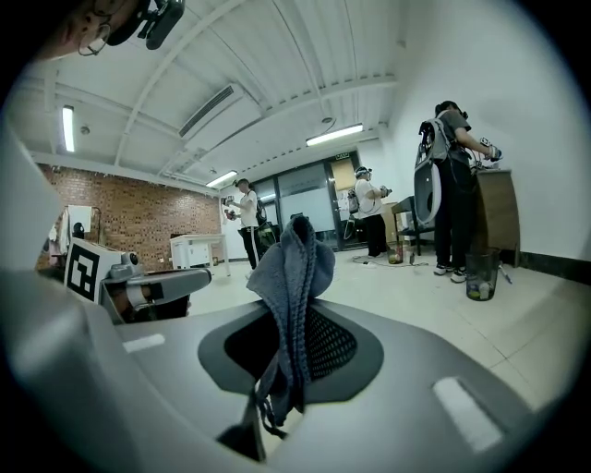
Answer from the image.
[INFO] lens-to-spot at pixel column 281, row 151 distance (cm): 341
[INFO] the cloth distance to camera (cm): 10
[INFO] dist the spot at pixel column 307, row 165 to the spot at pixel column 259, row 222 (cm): 266
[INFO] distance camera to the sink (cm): not in this picture
